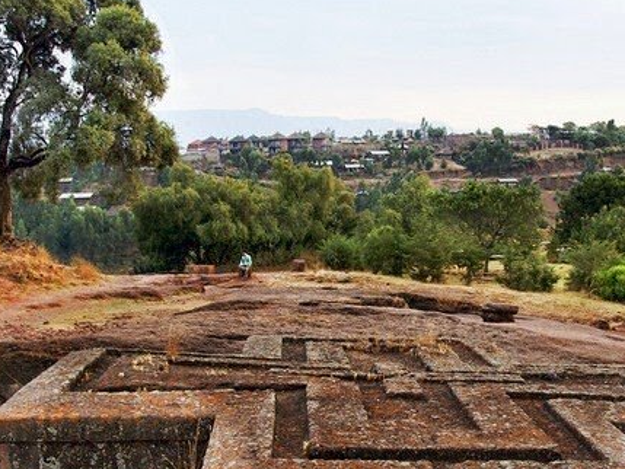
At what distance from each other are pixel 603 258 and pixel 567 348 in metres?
15.6

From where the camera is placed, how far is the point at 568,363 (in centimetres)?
924

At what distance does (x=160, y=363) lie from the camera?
26.6 ft

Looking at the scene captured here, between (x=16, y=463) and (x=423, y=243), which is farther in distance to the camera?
(x=423, y=243)

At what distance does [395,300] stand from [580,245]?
17.1 meters

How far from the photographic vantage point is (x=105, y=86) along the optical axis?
20.1m

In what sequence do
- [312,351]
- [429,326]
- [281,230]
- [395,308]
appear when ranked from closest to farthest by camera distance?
[312,351], [429,326], [395,308], [281,230]

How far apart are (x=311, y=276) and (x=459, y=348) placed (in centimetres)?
1014

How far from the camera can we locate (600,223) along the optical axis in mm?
34815

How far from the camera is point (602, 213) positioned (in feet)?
121

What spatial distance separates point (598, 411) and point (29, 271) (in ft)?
44.7

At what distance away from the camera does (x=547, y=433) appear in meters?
6.30

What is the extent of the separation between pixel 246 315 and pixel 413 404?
17.4ft

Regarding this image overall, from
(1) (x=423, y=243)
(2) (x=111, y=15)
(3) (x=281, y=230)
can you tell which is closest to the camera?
(2) (x=111, y=15)

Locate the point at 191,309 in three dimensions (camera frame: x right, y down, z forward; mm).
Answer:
(-1946, 1225, 13669)

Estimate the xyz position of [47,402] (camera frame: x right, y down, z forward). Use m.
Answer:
(-2.01, 1.29, 6.48)

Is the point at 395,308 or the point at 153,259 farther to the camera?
the point at 153,259

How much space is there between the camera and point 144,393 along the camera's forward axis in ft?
22.2

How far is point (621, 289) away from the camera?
22.1 meters

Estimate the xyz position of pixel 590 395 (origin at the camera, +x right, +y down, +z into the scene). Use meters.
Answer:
(2.48, 1.43, 7.18)

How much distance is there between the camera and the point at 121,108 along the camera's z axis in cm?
2048

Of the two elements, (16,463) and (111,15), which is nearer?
(16,463)

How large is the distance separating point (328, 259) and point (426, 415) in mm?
20892
